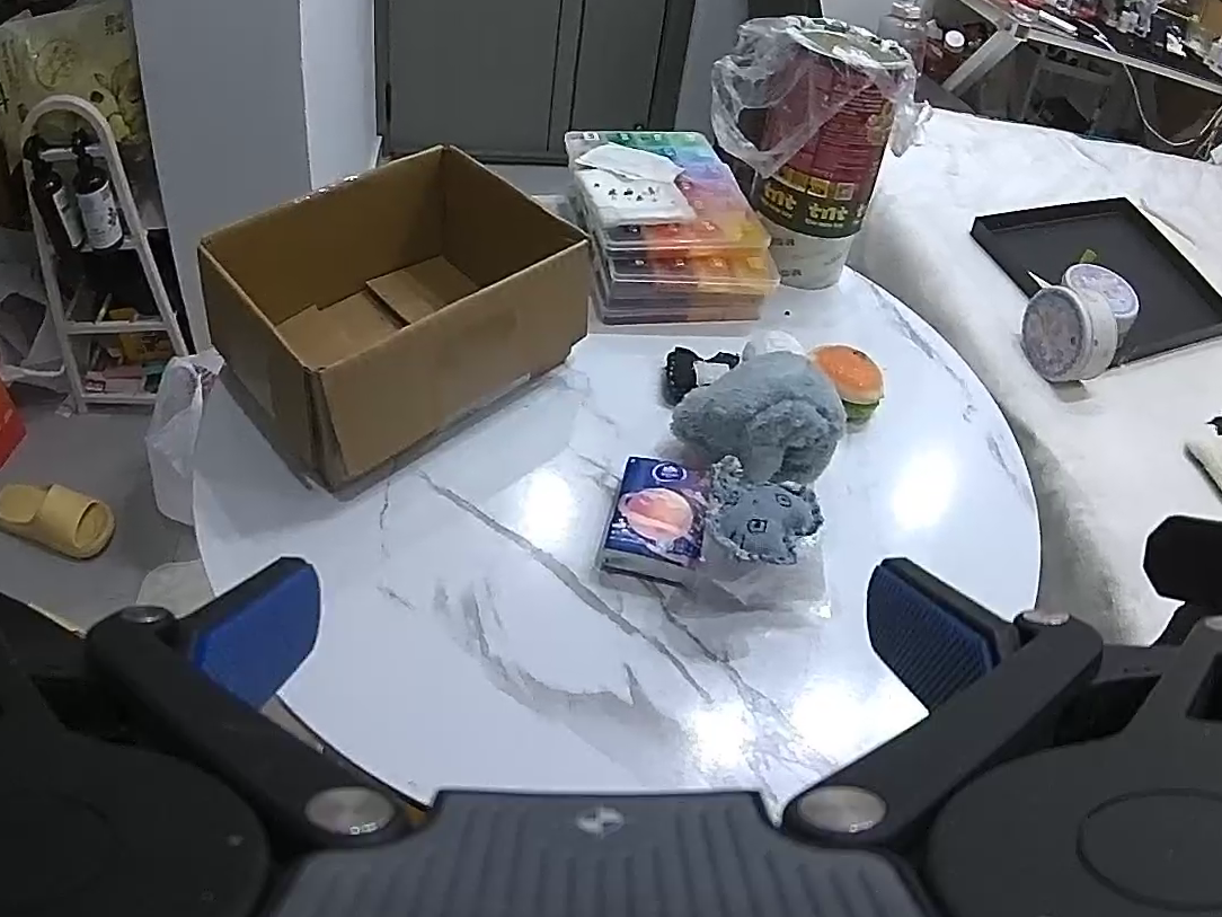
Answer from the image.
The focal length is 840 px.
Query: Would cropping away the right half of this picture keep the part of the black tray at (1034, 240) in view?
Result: No
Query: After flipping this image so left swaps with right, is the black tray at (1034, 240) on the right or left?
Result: Left
